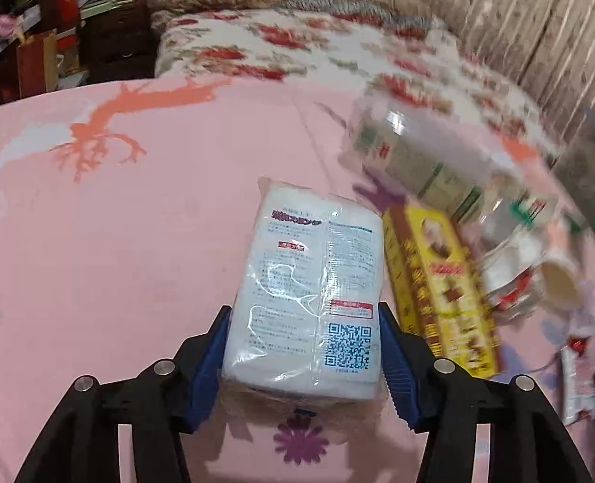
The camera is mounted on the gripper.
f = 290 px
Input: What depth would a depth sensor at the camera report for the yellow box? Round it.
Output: 15 centimetres
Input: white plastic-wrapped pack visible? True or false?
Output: true
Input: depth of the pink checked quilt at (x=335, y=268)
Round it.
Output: not in view
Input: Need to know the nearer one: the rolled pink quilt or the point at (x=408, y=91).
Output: rolled pink quilt not found
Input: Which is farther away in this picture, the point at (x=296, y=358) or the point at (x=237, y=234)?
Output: the point at (x=237, y=234)
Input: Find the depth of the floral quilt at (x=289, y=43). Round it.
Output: 64 centimetres
